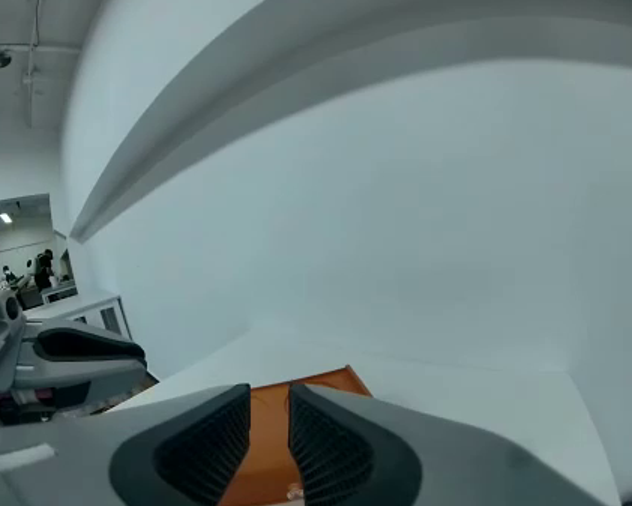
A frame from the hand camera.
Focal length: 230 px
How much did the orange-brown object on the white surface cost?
The photo can't show that
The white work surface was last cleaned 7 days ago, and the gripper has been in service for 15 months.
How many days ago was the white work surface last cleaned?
7 days ago
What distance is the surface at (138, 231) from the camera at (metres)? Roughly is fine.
0.97 m.
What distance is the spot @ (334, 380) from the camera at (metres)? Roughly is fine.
0.30 m.
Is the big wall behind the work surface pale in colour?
Yes, it is
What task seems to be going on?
A gripper reaching toward an orange-brown object
